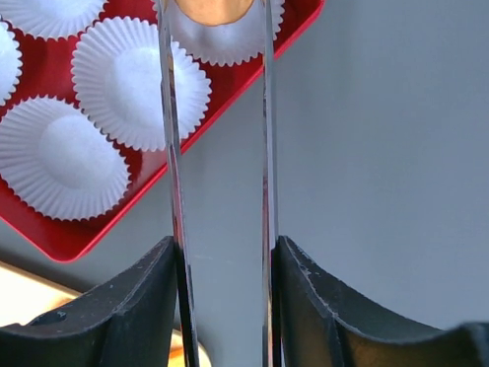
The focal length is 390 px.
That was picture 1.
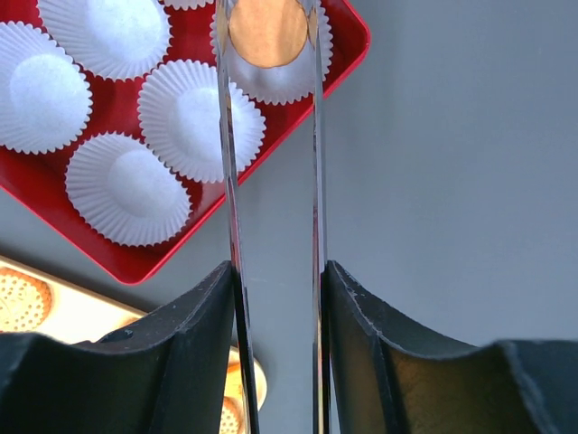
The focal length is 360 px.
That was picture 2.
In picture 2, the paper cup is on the left.
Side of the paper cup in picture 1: left.
